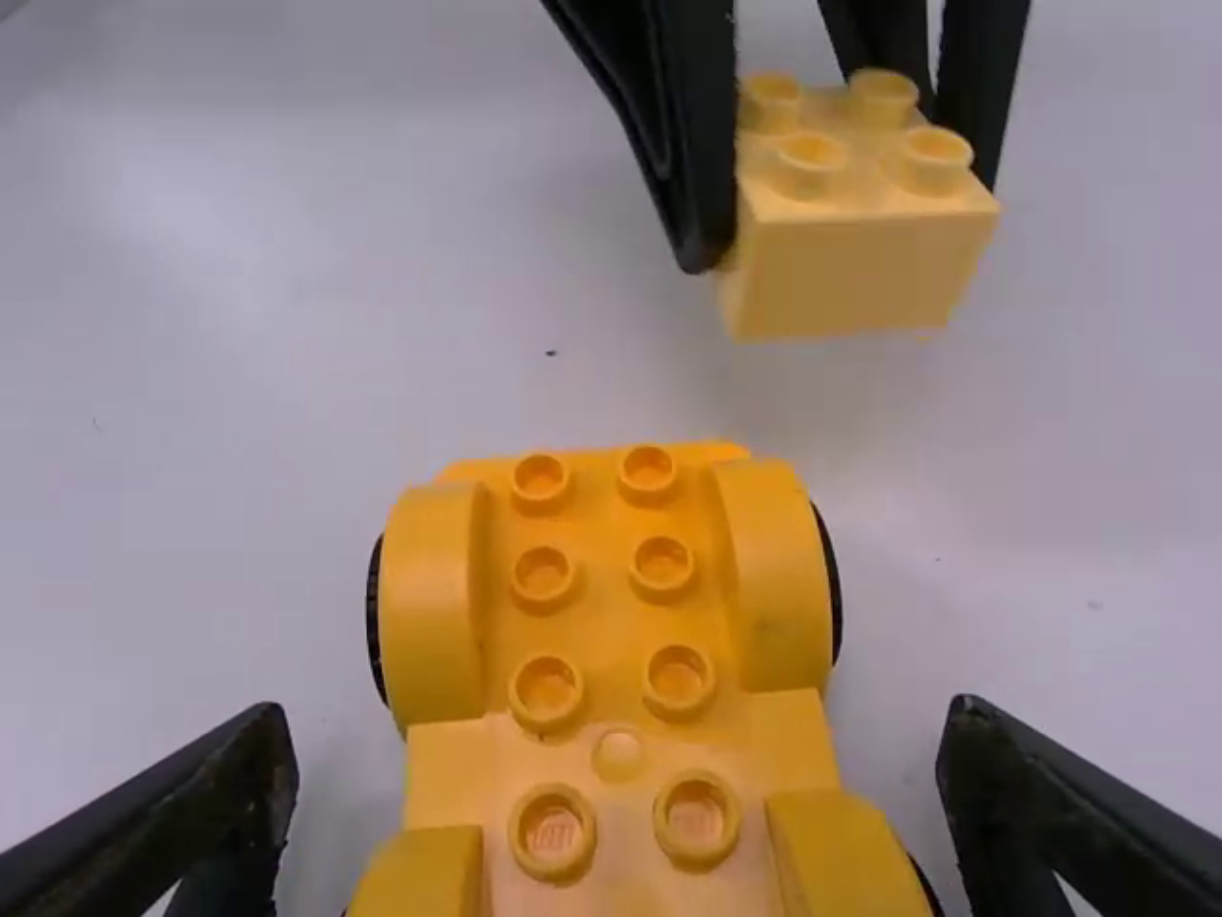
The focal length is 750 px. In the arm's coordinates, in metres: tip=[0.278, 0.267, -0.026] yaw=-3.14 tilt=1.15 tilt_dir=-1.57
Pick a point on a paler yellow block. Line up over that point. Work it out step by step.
Paler yellow block: at (867, 218)
Spot straight below the gripper: (619, 741)
Error right in the image ~ 0.032 m
Error up in the image ~ 0.047 m
Image right, in the arm's axes = (cos(yaw), sin(yaw)) = (cos(-3.14), sin(-3.14)) = (-1.000, -0.002)
Image up, in the arm's axes = (-sin(yaw), cos(yaw)) = (0.002, -1.000)
Move = error right * image right + error up * image up = 0.032 * (-1.000, -0.002) + 0.047 * (0.002, -1.000) = (-0.032, -0.047) m
Goal = tip + move = (0.278, 0.267) + (-0.032, -0.047) = (0.246, 0.220) m
Length of the move = sqrt((-0.032)**2 + (-0.047)**2) = 0.057 m
Lined up before the move (within 0.02 m)? 0.057 >= 0.02, so no
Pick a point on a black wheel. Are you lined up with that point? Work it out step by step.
Black wheel: at (375, 568)
Spot straight below the gripper: (619, 741)
Error right in the image ~ -0.032 m
Error up in the image ~ 0.019 m
Image right, in the arm's axes = (cos(yaw), sin(yaw)) = (cos(-3.14), sin(-3.14)) = (-1.000, -0.002)
Image up, in the arm's axes = (-sin(yaw), cos(yaw)) = (0.002, -1.000)
Move = error right * image right + error up * image up = -0.032 * (-1.000, -0.002) + 0.019 * (0.002, -1.000) = (0.032, -0.019) m
Goal = tip + move = (0.278, 0.267) + (0.032, -0.019) = (0.310, 0.248) m
Length of the move = sqrt(0.032**2 + (-0.019)**2) = 0.037 m
Lined up (within 0.02 m)? 0.037 >= 0.02, so no
